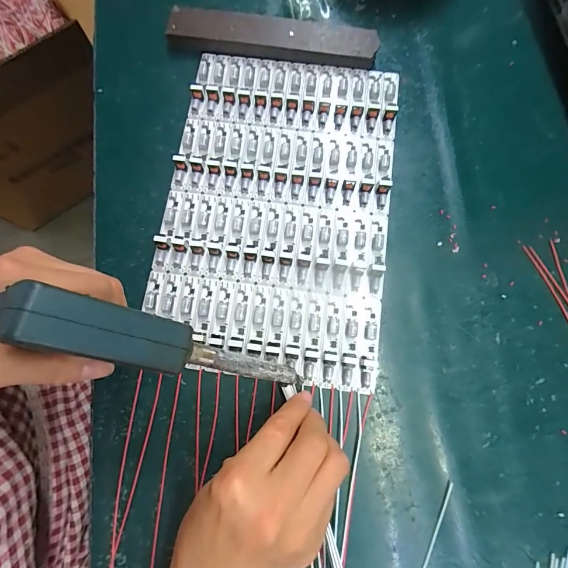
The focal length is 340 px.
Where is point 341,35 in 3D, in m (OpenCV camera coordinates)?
(0.054, -0.233, 0.321)

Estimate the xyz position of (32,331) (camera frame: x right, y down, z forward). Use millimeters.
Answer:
(-105, 20, 143)

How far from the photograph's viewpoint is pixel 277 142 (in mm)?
309

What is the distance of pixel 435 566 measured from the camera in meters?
0.239

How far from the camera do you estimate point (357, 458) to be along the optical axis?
0.254 m

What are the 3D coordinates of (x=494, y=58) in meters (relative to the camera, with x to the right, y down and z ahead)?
(0.203, -0.217, 0.329)

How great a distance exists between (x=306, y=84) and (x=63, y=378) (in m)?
0.308

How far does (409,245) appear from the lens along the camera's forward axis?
29.0 centimetres

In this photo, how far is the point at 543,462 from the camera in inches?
10.01

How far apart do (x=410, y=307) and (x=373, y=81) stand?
0.707 feet

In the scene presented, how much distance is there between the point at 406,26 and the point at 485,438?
382mm

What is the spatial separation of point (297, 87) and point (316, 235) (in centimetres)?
14.6

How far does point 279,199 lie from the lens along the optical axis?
11.78 inches

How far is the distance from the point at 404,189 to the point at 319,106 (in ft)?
0.353

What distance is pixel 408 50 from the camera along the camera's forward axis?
0.334 metres

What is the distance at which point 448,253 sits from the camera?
29.0 cm

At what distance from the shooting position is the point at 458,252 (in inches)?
11.40

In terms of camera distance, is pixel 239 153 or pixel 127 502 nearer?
pixel 127 502

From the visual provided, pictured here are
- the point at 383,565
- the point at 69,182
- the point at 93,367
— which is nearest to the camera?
the point at 93,367

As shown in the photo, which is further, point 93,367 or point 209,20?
point 209,20

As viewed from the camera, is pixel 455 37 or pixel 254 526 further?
pixel 455 37

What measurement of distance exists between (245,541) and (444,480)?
0.158 metres

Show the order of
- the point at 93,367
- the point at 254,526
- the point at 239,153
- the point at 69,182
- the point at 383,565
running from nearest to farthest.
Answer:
the point at 254,526, the point at 93,367, the point at 383,565, the point at 239,153, the point at 69,182
